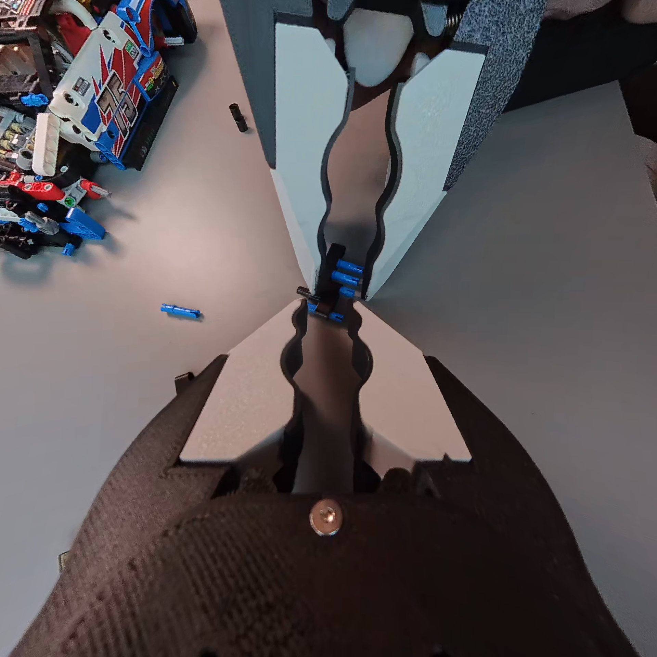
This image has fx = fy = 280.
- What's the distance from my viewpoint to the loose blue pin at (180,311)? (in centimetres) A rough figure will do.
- 17cm, roughly.
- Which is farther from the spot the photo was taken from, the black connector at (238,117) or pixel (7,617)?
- It would be the black connector at (238,117).
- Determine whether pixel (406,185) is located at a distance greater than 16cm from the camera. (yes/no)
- no
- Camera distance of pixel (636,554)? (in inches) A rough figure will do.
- Depth: 4in.
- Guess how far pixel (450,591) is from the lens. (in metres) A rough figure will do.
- Approximately 0.04m.
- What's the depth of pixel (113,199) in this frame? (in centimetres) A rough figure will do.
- Around 21cm.
